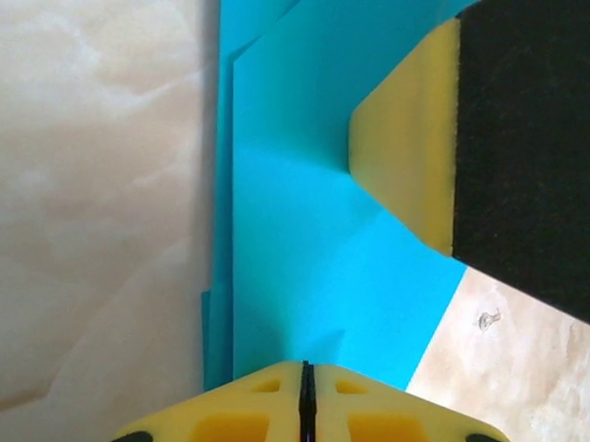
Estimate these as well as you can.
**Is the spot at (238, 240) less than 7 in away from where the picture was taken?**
yep

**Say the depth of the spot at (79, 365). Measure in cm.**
8.0 cm

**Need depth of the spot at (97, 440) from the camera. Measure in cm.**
8.3 cm

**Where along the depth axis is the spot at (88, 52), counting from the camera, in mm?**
79 mm

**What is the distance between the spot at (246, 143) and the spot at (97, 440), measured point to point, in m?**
0.062 m

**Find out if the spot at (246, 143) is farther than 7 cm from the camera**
yep

